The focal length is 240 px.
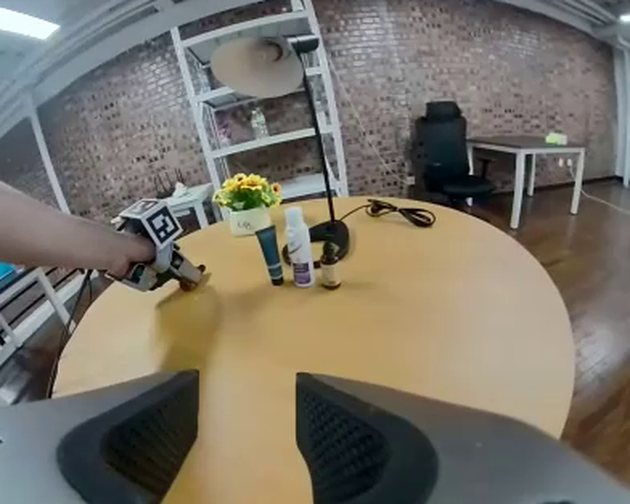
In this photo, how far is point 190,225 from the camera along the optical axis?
241.9cm

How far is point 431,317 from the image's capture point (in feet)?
1.086

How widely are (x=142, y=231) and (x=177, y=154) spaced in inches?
90.14

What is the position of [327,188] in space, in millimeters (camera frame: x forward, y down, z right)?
(586, -153, 32)

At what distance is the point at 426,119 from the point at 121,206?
10.967 feet

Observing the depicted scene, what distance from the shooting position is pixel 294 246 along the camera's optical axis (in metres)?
0.395

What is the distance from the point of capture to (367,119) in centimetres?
226.6

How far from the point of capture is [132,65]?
1606 mm

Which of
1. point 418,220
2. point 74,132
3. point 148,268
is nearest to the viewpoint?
point 148,268

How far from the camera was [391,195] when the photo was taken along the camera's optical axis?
8.606 ft

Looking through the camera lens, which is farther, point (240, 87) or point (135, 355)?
point (240, 87)

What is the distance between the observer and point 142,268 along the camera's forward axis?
339mm

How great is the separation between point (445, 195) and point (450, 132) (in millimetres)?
650

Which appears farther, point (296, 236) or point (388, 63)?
point (388, 63)

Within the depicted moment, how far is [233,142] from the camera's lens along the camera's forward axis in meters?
2.146

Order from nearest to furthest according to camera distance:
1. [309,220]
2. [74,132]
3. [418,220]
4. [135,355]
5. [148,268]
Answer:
[135,355] → [148,268] → [418,220] → [309,220] → [74,132]

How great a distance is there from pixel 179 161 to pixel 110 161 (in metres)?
0.871

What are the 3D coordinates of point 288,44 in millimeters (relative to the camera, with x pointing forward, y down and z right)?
(339, -355, -25)

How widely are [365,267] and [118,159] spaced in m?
2.868

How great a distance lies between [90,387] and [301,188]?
72.39 inches

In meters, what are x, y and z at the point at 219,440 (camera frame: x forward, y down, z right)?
(0.193, 0.193, -0.085)

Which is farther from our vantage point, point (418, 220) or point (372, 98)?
point (372, 98)

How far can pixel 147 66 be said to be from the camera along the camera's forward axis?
1654mm
